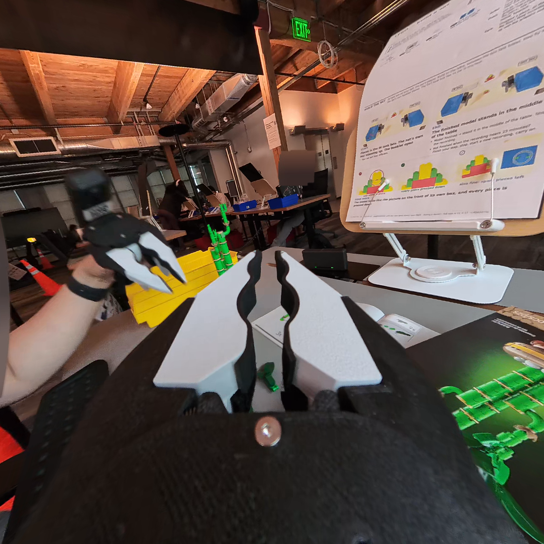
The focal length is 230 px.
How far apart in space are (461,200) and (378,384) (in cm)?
41.4

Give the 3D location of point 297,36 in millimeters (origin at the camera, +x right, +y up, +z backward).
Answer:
(363, 3410, -3308)

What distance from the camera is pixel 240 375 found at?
7.2 cm

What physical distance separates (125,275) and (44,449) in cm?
23.0

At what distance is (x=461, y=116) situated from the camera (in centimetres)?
34.8

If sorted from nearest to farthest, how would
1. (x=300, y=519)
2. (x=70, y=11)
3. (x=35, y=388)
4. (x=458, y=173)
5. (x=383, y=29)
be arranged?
(x=300, y=519)
(x=458, y=173)
(x=35, y=388)
(x=70, y=11)
(x=383, y=29)

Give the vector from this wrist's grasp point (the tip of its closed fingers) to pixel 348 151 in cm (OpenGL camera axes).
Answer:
(17.3, 25.5, -35.6)

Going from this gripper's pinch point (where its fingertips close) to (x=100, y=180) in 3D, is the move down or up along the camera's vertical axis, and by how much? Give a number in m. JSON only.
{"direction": "up", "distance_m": 0.099}

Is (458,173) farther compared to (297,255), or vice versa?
(297,255)

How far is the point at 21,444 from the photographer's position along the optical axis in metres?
0.628

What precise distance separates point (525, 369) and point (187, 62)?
11.748ft

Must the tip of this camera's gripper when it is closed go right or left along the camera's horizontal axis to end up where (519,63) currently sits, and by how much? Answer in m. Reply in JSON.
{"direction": "right", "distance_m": 0.326}

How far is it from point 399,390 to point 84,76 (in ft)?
20.831

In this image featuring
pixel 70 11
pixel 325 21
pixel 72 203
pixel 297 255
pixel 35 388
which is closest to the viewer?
pixel 72 203

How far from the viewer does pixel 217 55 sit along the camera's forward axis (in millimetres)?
2719

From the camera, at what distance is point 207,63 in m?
2.667

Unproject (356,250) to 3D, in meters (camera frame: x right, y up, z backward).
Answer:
(1.049, 0.266, -2.841)

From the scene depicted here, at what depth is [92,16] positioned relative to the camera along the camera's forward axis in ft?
6.693

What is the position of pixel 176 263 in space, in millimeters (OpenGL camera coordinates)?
(-141, 12, -335)

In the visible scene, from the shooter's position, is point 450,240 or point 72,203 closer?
point 72,203

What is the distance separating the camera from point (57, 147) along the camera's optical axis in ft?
16.051

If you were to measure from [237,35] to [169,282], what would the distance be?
373.3 centimetres

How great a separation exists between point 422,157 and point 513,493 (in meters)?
0.433

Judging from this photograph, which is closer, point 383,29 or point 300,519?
point 300,519

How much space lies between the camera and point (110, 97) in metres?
4.933

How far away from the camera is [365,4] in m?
3.949

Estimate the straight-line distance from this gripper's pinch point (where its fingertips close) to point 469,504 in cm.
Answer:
13.0
